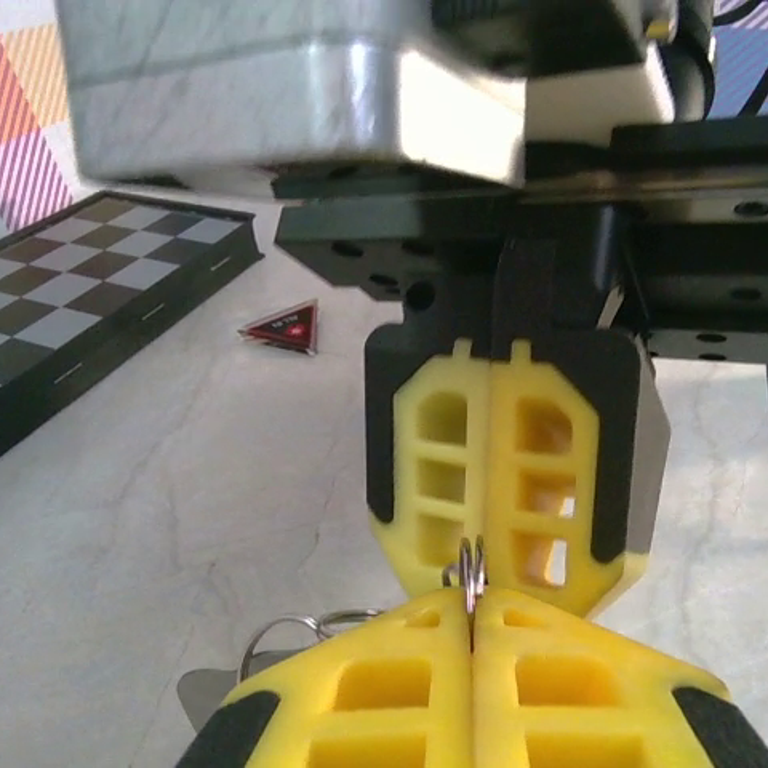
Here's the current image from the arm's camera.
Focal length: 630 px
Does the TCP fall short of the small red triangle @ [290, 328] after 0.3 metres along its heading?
Yes.

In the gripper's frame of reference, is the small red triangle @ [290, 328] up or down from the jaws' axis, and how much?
Shift 0.098 metres down.

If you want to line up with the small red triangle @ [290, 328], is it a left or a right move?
Left, judging by the image.

